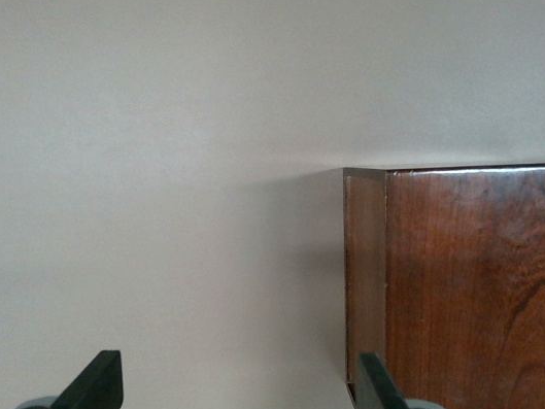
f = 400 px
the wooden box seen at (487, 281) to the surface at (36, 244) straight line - 24 in
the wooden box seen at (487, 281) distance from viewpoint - 16 in
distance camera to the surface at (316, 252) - 24 in
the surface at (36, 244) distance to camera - 24 in
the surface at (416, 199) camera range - 15 in
